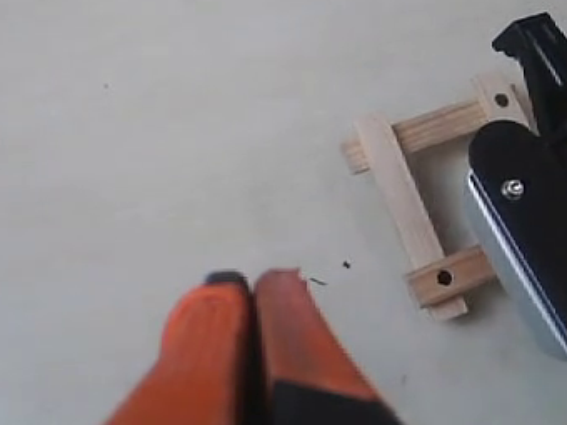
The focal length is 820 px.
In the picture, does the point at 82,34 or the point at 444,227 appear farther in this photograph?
the point at 82,34

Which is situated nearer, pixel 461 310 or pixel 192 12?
pixel 461 310

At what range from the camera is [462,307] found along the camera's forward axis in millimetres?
428

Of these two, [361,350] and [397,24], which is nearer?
[361,350]

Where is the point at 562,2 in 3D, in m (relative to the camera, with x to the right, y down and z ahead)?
(0.176, -0.132, 0.516)

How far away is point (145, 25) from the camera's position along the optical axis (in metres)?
0.51

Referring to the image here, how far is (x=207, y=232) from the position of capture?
44.9 cm

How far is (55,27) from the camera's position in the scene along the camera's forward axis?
1.652 ft

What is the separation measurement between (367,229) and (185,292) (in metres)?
0.10

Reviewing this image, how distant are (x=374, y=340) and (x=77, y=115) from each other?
0.696 feet

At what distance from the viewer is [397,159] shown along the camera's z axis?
1.503ft

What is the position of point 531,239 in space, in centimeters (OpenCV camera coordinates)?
(8.3, 0.8, 28.4)

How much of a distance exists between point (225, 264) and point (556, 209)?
199 millimetres

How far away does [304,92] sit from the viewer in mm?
486

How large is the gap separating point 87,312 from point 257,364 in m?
0.34

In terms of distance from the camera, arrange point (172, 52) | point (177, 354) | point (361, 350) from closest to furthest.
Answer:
point (177, 354) → point (361, 350) → point (172, 52)

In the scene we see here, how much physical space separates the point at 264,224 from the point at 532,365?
15.1 centimetres

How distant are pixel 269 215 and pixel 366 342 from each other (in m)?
0.08

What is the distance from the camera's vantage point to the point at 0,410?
16.16 inches

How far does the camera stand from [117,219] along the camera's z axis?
451 millimetres

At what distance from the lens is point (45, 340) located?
0.42m

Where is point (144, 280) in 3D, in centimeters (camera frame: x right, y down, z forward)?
(-7.4, 3.6, 43.8)

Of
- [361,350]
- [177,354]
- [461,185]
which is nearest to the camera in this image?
[177,354]
